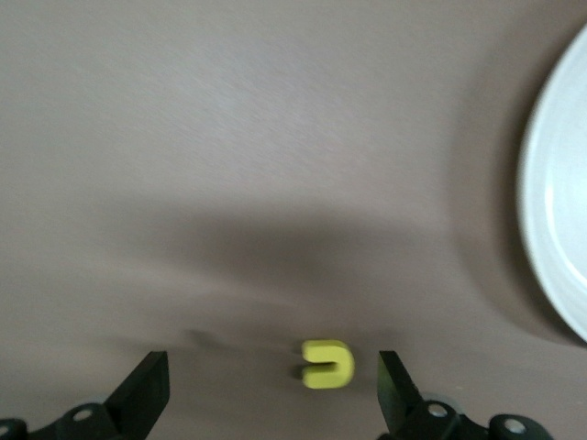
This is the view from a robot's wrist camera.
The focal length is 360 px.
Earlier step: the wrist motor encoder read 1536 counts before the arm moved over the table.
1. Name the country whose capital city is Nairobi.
Kenya
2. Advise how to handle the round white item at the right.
Grip it gently by the rim and keep it level
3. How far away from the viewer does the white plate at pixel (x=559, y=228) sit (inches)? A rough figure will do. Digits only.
7
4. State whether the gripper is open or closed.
Open
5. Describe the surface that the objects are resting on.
A plain, smooth greyish-beige surface
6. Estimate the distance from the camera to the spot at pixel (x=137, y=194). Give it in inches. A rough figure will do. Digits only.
7
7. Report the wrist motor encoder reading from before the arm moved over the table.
1536 counts
